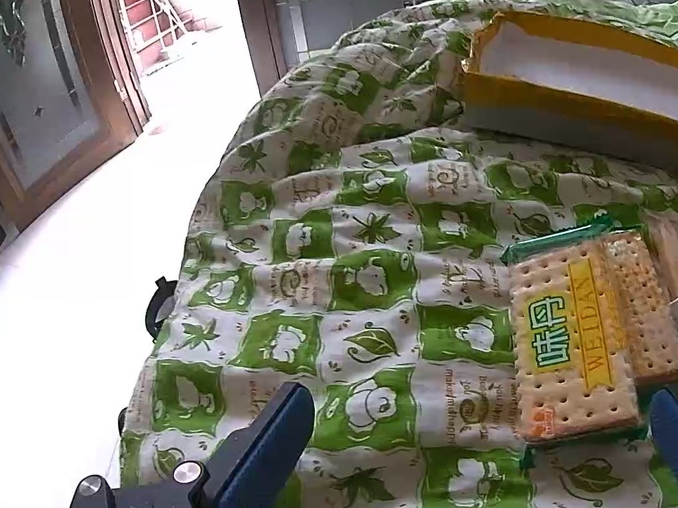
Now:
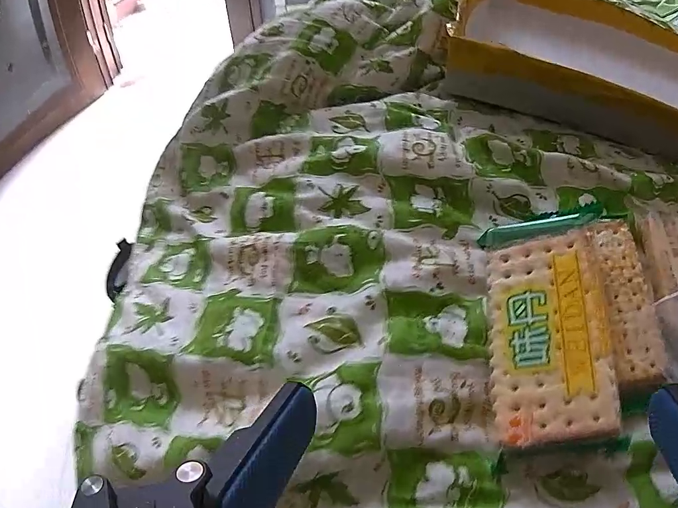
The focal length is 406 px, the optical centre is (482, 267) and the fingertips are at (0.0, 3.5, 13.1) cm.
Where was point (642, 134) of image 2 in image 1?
[653, 150]
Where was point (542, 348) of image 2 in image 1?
[562, 348]
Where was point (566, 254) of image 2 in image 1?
[580, 262]
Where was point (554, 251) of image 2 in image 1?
[569, 260]
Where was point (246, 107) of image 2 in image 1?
[281, 147]
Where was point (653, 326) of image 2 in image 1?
[668, 326]
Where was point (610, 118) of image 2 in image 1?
[621, 138]
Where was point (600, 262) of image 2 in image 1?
[615, 269]
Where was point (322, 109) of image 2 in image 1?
[352, 147]
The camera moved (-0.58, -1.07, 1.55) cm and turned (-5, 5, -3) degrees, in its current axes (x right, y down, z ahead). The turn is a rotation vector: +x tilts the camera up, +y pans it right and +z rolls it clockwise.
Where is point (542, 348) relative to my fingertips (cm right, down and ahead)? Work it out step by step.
Same point in image 1: (562, 348)
Lens distortion: small
With the camera's turn undone = (562, 348) rotated by (5, -5, 3) degrees = (522, 314)
Parallax in y = 314 - 348 = -34 px
Pixels from centre = 314 - 267 = 47 px
Depth = (focal length * move down - pixels from centre * move ahead) / parallax = (406 * (-1.07) - 47 * 1.55) / (-34) = (-434.42 - 72.85) / (-34) = -507.27 / (-34) = 14.9 cm
Right of the camera = (x - centre x) * depth / focal length = (542 - 482) * 14.9 / 406 = 2.2 cm
Down from the camera = (y - centre y) * depth / focal length = (348 - 267) * 14.9 / 406 = 3.0 cm
Offset = (right, down, depth) - fingertips = (2.2, 3.0, 14.9) - (0.0, 3.5, 13.1) = (2.2, -0.5, 1.8) cm
Between the fingers? no
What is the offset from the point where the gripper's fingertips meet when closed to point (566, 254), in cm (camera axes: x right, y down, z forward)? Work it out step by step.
Same point in image 1: (580, 262)
Lens distortion: small
With the camera's turn undone = (580, 262) rotated by (5, -5, 3) degrees = (545, 231)
Parallax in y = 231 - 254 = -23 px
Pixels from centre = 231 - 267 = -36 px
Depth = (focal length * move down - pixels from centre * move ahead) / parallax = (406 * (-1.07) - (-36) * 1.55) / (-23) = (-434.42 - (-55.8)) / (-23) = -378.62 / (-23) = 16.5 cm
Right of the camera = (x - centre x) * depth / focal length = (566 - 482) * 16.5 / 406 = 3.4 cm
Down from the camera = (y - centre y) * depth / focal length = (254 - 267) * 16.5 / 406 = -0.5 cm
Offset = (right, down, depth) - fingertips = (3.4, -0.5, 16.5) - (0.0, 3.5, 13.1) = (3.4, -4.0, 3.4) cm
Between the fingers? no
